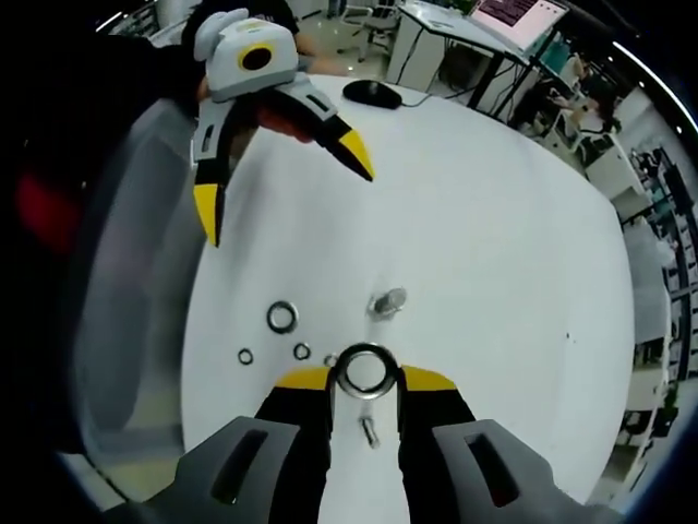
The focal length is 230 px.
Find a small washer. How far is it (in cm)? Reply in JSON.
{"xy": [281, 305], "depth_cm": 24.0}
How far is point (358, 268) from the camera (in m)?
0.262
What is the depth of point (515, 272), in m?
0.286
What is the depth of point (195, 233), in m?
0.262
